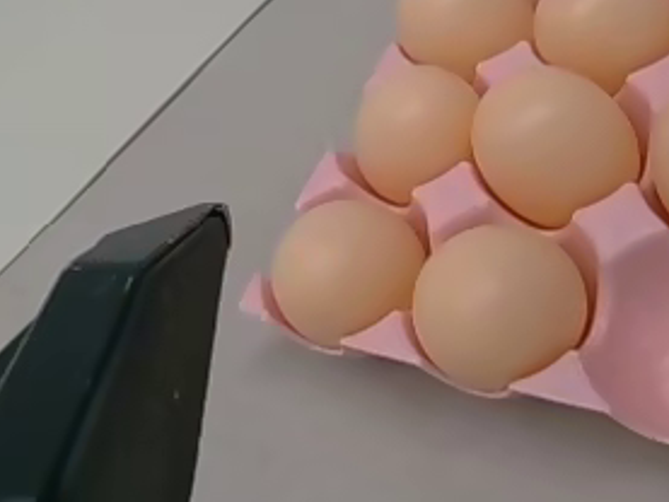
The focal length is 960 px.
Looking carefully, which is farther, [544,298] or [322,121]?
[322,121]

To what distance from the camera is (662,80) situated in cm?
23.8

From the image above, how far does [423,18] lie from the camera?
0.915ft

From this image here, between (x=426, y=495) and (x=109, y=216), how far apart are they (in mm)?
168

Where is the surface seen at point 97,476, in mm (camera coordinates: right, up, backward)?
(-16, -15, -68)

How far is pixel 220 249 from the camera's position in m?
0.102

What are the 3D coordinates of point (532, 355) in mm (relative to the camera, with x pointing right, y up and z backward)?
(43, -23, -206)

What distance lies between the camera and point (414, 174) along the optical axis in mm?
252

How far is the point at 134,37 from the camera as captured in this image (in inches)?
16.43

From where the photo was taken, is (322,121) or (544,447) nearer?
(544,447)

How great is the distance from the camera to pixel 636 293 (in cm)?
21.7

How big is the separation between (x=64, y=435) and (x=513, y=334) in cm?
15.1

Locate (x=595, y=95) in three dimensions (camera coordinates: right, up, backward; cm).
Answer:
(6.6, 4.0, -23.5)

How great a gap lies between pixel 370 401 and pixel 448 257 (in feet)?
0.180

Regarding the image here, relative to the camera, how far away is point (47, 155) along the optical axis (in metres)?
0.382

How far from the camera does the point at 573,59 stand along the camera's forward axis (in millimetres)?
250

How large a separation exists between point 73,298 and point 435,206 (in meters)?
0.173

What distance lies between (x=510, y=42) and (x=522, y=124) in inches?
1.87

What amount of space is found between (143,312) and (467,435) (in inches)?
6.65

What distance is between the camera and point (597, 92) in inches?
9.29
